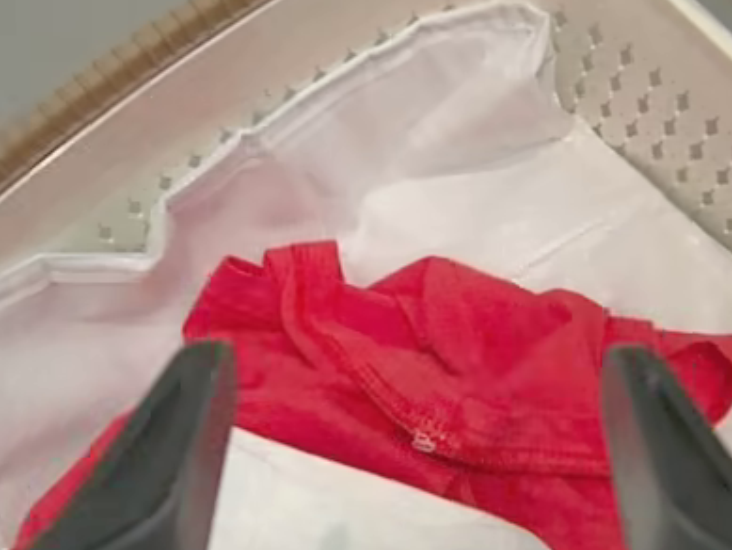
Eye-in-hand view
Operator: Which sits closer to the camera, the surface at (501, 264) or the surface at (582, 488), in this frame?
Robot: The surface at (582, 488) is nearer the lens.
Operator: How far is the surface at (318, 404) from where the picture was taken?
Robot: 26.2 cm from the camera.
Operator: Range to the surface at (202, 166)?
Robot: I'd say 29.6 cm.
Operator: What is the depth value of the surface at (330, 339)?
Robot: 29.9 cm from the camera.
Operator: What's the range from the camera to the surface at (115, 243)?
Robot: It's roughly 29.0 cm from the lens.
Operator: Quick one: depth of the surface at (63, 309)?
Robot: 28.5 cm or so.
